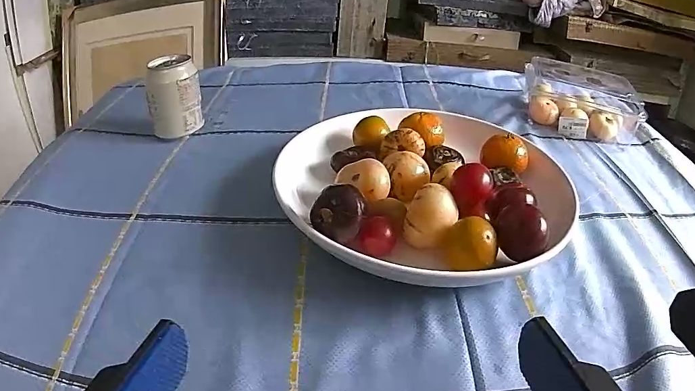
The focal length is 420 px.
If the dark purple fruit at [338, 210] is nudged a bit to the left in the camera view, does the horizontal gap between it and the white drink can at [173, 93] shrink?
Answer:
yes
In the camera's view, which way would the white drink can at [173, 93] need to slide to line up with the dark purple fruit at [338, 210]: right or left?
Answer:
right
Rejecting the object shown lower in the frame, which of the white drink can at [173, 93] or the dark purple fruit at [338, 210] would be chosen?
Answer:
the white drink can
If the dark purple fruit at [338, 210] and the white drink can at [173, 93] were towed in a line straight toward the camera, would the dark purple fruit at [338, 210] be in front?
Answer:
yes
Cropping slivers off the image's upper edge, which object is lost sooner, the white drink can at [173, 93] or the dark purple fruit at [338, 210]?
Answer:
the white drink can
